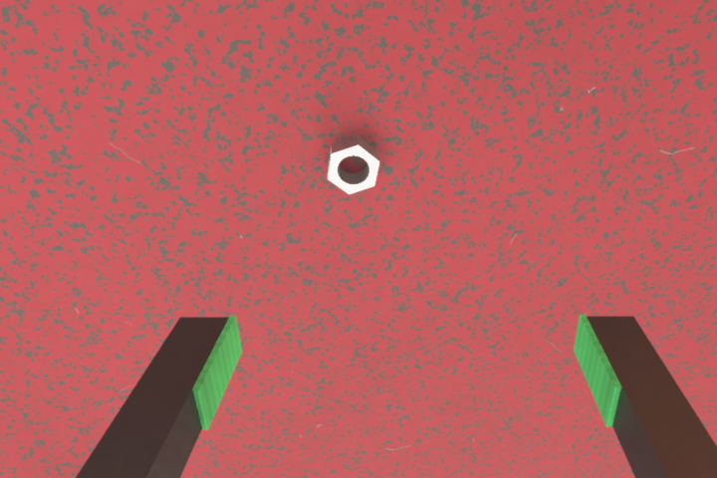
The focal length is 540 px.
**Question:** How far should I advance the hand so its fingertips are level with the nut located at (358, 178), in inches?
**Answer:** 3.9 inches

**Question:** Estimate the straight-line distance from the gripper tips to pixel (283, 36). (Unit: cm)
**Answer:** 12.2 centimetres

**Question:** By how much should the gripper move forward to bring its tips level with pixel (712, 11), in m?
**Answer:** 0.114 metres

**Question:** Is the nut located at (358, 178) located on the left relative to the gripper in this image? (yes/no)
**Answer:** yes

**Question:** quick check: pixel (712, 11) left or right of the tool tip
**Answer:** right

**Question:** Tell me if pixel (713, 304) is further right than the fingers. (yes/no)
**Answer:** yes

